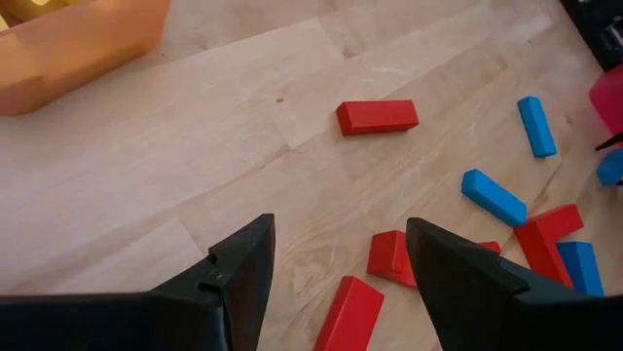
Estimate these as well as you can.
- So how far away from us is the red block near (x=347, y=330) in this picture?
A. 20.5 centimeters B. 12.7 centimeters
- A
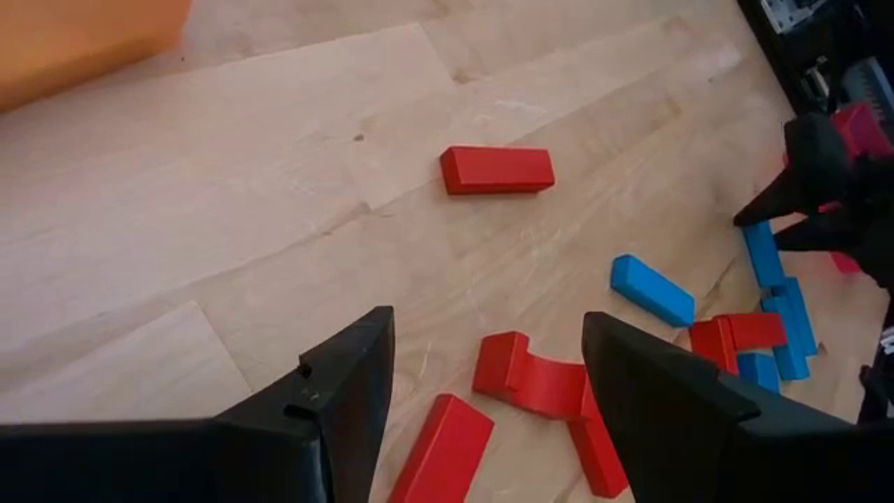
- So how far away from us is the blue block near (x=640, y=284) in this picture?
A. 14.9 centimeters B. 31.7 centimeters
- B
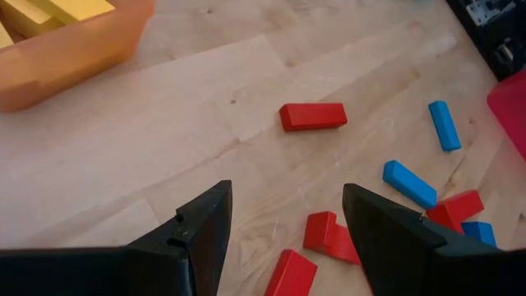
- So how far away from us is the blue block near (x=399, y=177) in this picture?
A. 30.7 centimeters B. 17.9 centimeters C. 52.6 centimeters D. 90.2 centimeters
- A
